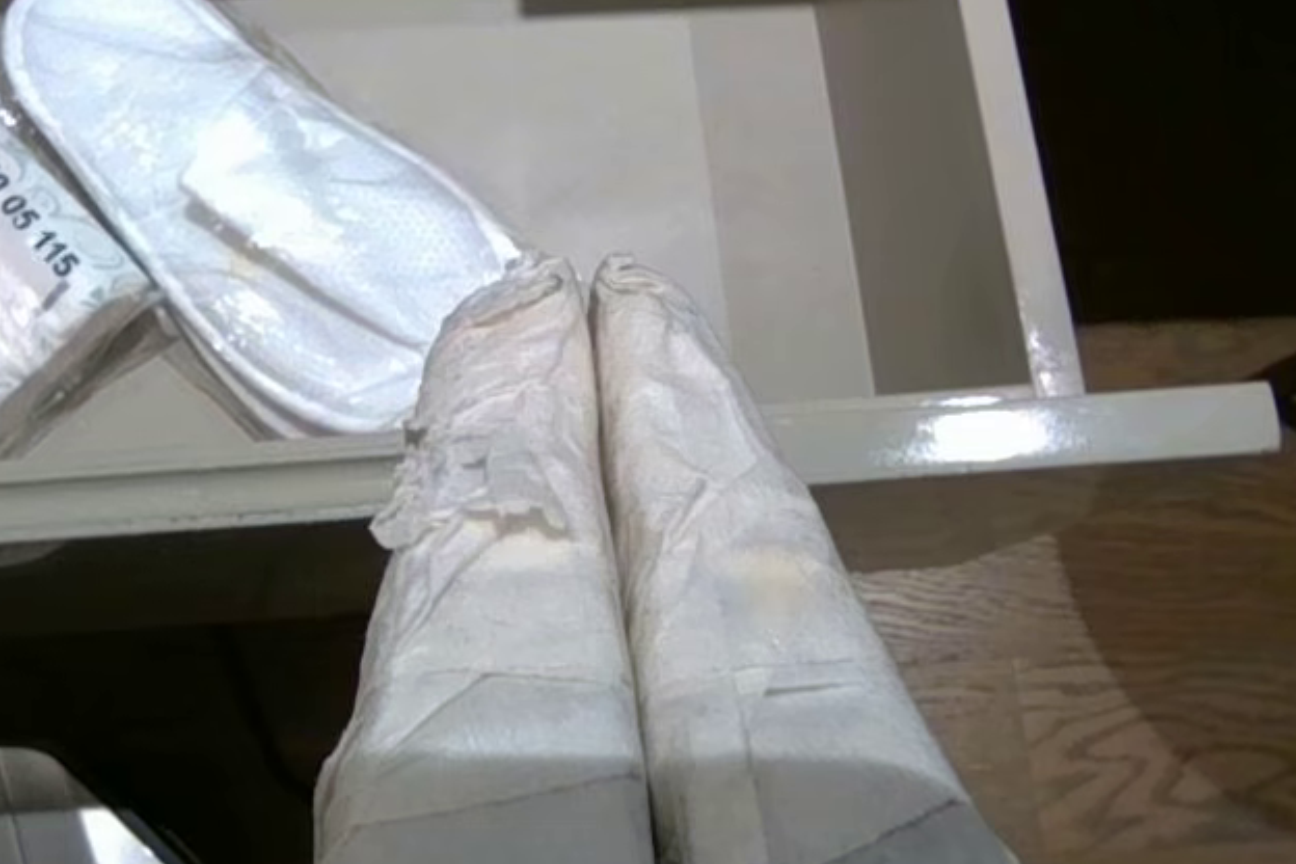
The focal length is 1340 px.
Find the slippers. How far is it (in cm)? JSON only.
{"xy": [235, 175], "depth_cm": 50.8}
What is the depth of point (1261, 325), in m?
0.953
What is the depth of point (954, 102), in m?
0.414
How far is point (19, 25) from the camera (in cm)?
53.4
